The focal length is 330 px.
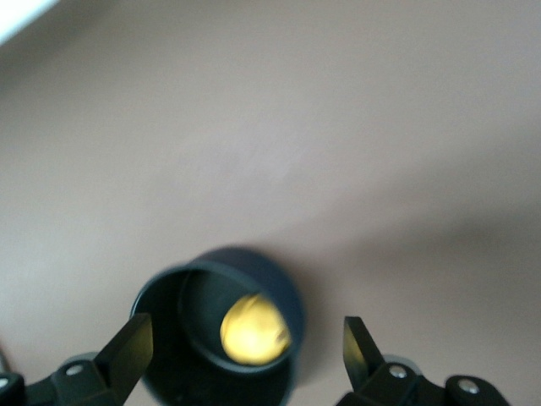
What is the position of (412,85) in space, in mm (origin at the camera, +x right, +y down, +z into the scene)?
(132, -112, 306)

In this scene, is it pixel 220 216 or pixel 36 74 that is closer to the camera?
pixel 220 216

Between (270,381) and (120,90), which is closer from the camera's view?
(270,381)

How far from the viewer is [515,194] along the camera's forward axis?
0.964 feet

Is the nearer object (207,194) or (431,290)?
(431,290)

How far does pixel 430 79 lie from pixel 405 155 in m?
0.072

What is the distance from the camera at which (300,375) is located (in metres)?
0.374

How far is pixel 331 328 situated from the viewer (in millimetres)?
357

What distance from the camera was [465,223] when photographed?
0.308 meters

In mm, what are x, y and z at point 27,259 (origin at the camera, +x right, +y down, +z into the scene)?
(-355, 79, 469)

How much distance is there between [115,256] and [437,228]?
384mm

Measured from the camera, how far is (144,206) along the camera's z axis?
403mm

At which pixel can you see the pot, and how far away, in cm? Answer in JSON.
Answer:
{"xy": [283, 296], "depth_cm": 31.7}

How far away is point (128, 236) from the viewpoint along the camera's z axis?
0.415m

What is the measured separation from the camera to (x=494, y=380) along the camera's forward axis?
1.040ft

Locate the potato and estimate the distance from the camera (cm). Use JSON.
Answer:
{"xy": [254, 328], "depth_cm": 31.5}

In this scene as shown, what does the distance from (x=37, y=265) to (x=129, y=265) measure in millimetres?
159

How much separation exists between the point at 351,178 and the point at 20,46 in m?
0.457

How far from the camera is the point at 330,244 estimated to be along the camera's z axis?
13.63 inches
